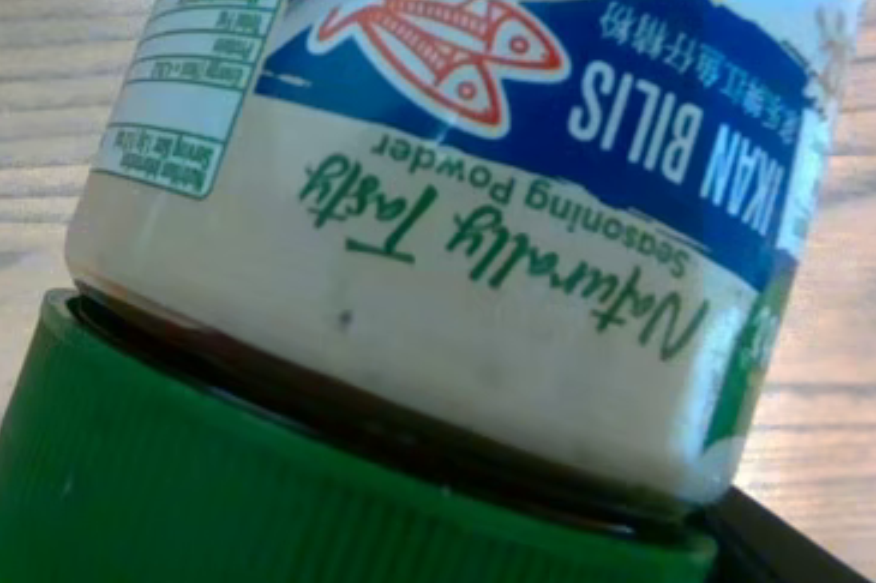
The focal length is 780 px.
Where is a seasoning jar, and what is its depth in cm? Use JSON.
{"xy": [440, 229], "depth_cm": 6.0}
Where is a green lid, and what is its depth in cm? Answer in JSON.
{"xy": [178, 519], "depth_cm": 5.7}
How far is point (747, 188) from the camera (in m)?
0.065
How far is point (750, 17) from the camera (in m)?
0.065
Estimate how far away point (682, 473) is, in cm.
6.3
